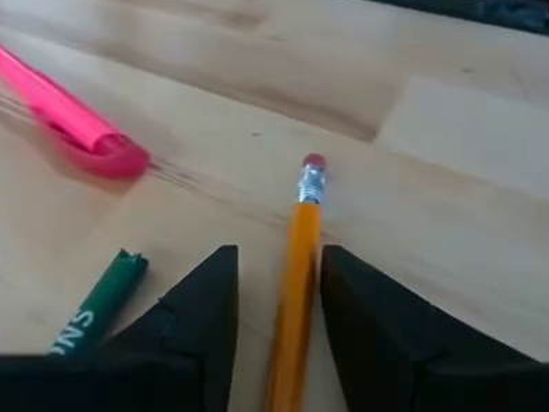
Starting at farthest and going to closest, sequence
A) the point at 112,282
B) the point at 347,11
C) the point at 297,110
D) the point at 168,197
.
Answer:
the point at 347,11, the point at 297,110, the point at 168,197, the point at 112,282

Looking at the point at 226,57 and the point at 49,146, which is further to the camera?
the point at 226,57

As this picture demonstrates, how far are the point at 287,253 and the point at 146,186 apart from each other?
0.049 metres

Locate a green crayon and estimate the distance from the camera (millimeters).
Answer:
(94, 312), 99 millimeters

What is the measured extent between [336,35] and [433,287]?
12.2cm

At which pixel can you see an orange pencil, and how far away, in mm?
(294,279), 105 mm

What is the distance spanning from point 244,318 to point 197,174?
5.0cm

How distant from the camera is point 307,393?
9.4 cm

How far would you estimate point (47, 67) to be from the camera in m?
0.178

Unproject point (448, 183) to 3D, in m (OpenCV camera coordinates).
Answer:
(0.050, -0.006, 0.133)

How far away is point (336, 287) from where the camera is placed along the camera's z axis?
0.093m

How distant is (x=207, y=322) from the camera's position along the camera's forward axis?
0.068m

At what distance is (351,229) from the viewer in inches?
4.80

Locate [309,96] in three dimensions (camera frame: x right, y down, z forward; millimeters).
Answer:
(12, -39, 162)

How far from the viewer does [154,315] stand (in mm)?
70

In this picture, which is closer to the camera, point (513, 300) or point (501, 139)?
point (513, 300)

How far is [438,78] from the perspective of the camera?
0.168 meters

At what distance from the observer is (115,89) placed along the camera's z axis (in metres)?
0.166
